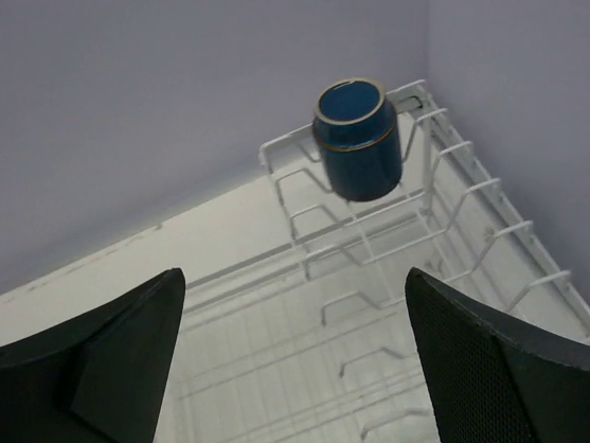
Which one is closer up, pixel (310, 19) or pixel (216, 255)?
pixel (310, 19)
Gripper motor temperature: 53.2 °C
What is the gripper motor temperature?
53.2 °C
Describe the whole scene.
A white wire rack stands on a white surface in front of plain grey walls. A dark blue cup with a light brownish rim is in the upper part of the rack, near the corner. Two dark gripper fingers reach in from the lower left and lower right.
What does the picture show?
A dark blue cup sits on a white wire rack, with two black gripper fingers in the foreground.
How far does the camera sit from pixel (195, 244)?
~0.641 m
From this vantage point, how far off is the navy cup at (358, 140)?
~0.290 m
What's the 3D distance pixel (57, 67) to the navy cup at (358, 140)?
~0.386 m
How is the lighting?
The lighting is dim, leaving the scene in muted, greyish tones.
